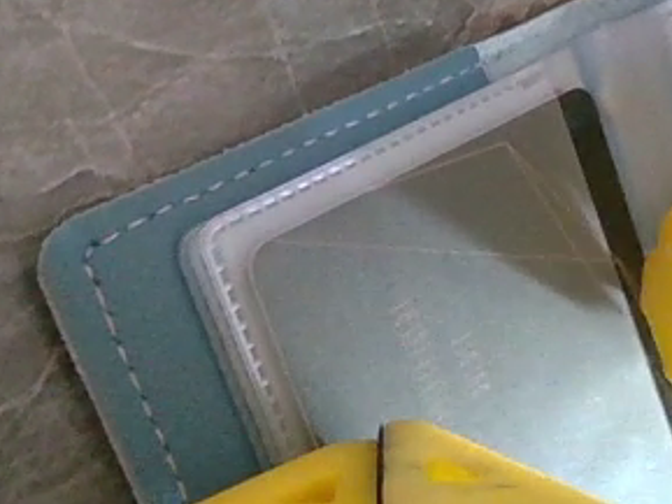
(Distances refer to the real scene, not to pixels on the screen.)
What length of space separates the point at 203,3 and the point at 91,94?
0.02 meters

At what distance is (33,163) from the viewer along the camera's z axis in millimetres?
91

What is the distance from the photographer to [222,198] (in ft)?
0.32

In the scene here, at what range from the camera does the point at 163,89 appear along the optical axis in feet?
0.32

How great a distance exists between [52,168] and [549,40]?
0.07 metres

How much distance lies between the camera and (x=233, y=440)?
3.88 inches

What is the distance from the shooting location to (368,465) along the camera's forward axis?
84mm

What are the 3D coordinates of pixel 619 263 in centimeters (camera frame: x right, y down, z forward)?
(3.9, 0.2, 12.5)

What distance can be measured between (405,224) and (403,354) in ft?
0.05

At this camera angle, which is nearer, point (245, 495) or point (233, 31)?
point (245, 495)

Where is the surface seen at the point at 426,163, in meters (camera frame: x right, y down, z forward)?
(0.011, -0.011, 0.109)

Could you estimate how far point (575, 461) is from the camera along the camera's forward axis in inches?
4.78

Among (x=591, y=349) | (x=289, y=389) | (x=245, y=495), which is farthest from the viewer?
(x=591, y=349)

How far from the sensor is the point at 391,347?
10.7 centimetres

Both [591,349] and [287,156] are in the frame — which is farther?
[591,349]

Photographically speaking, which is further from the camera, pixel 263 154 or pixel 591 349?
pixel 591 349

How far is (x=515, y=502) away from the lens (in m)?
0.08

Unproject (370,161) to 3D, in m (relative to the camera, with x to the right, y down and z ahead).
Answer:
(0.004, -0.011, 0.105)

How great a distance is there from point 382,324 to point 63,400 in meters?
0.04

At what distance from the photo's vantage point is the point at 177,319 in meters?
0.10

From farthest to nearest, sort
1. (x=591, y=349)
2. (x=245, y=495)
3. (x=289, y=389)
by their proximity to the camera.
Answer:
(x=591, y=349) > (x=289, y=389) > (x=245, y=495)
